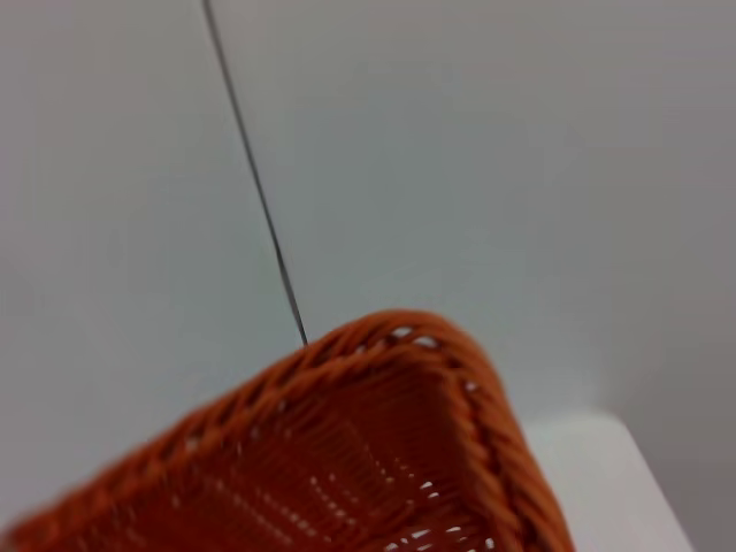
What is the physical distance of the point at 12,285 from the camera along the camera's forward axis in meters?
0.50

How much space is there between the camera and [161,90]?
0.43 meters

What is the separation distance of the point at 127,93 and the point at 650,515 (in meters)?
0.47

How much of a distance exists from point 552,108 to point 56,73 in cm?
30.4

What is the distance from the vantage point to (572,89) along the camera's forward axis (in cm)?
41.2

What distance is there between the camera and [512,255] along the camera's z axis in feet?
1.52

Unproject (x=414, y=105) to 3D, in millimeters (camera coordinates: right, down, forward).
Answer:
(23, -105, 423)

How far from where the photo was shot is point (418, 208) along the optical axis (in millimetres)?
452

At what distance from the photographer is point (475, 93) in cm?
41.7

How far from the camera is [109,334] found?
1.685 feet

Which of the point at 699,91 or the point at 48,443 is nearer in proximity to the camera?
the point at 699,91

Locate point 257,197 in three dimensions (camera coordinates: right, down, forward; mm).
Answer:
(-79, -53, 461)

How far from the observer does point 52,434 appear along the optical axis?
556 millimetres

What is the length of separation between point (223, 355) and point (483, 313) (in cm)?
19.5

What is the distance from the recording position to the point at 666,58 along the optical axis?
401 millimetres

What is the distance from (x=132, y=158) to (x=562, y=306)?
0.992 ft

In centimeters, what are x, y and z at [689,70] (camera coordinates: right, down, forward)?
(18.0, -11.9, 40.3)

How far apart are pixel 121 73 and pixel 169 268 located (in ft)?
0.43

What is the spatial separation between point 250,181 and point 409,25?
0.463 feet
